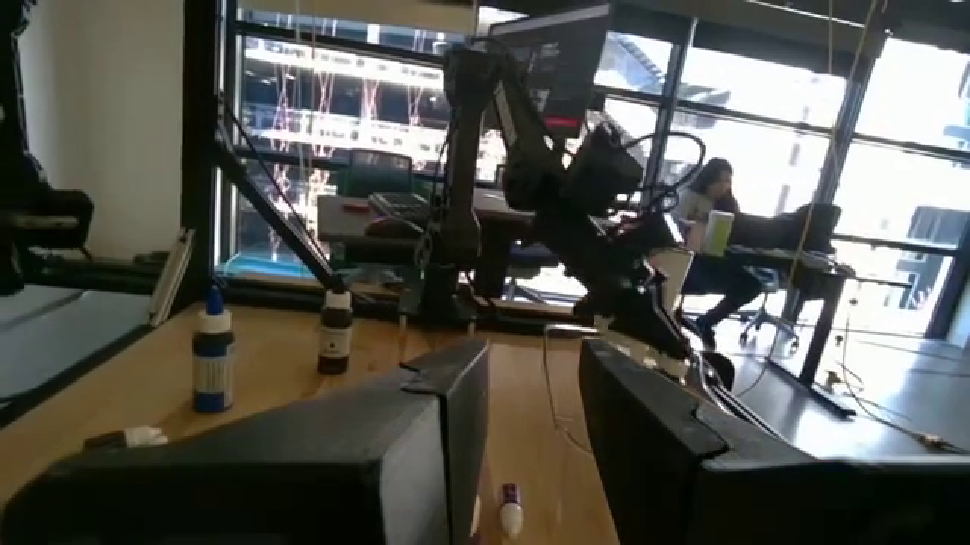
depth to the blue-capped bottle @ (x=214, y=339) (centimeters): 44.5
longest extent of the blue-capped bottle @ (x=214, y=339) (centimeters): 11.8
